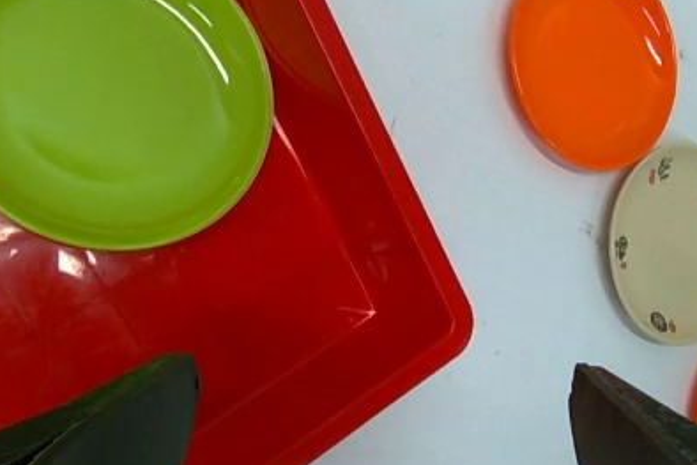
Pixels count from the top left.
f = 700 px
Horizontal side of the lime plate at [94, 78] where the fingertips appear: right
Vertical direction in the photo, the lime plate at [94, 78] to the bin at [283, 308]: down.
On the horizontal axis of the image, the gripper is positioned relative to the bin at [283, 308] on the right.
